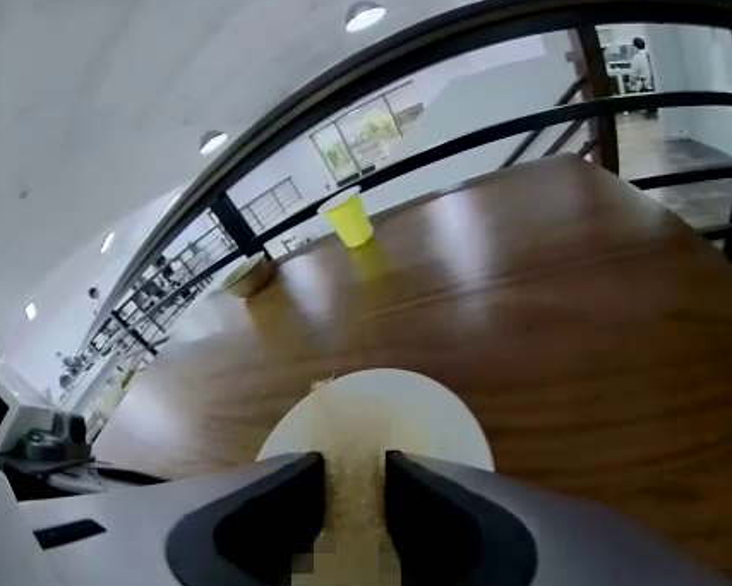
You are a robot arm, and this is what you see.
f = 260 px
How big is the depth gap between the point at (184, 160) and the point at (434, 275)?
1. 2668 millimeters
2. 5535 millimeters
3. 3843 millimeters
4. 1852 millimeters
3. 3843 millimeters
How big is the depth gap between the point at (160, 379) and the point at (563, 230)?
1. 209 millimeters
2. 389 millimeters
1. 209 millimeters
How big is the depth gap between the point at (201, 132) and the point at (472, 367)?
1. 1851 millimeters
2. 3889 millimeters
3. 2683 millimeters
2. 3889 millimeters
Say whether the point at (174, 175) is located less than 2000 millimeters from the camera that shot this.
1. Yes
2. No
2. No
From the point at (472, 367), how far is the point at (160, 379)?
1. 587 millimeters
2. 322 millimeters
1. 587 millimeters
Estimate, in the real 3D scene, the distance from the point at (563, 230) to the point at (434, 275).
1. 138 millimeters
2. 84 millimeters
1. 138 millimeters
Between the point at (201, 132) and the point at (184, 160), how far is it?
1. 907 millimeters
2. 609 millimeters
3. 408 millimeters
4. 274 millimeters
2. 609 millimeters
